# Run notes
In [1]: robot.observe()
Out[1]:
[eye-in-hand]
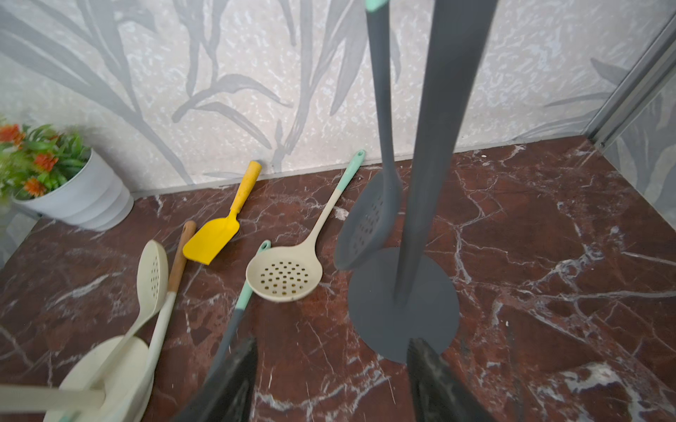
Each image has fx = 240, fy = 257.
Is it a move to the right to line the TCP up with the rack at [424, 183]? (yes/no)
yes

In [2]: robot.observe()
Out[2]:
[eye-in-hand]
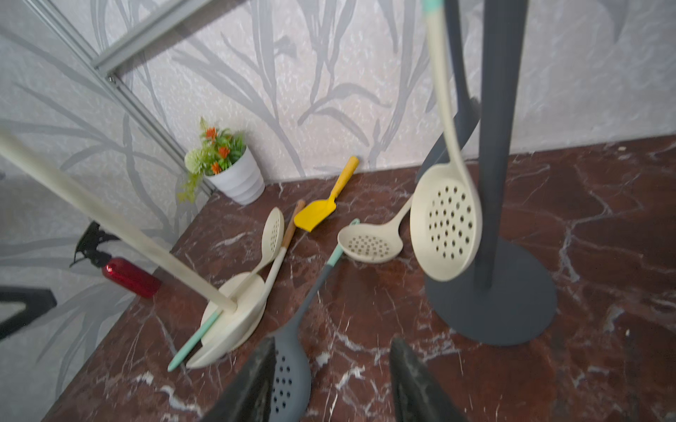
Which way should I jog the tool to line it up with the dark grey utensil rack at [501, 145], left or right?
Right, as far as I can tell.

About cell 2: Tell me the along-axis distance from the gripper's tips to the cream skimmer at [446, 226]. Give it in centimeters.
That'd be 8.7 cm.

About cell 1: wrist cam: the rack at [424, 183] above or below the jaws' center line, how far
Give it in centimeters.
Around 4.1 cm up, I think.

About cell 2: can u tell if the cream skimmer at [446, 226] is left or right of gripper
For the cream skimmer at [446, 226], it's right.

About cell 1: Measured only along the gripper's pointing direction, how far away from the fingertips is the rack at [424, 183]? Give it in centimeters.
About 6.6 cm, forward only.

